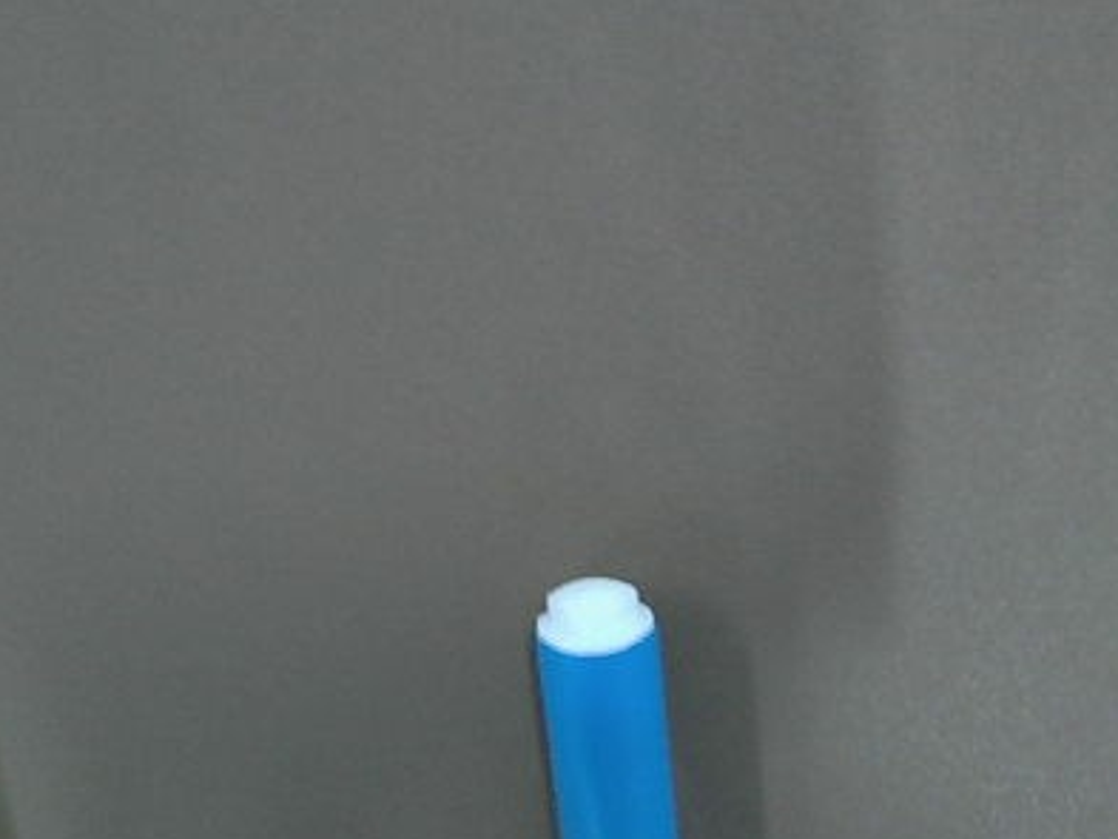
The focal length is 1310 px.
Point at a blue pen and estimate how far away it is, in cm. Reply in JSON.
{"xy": [595, 632], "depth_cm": 16.3}
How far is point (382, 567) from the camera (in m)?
0.177
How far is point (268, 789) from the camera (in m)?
0.184
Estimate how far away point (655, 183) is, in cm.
16.4
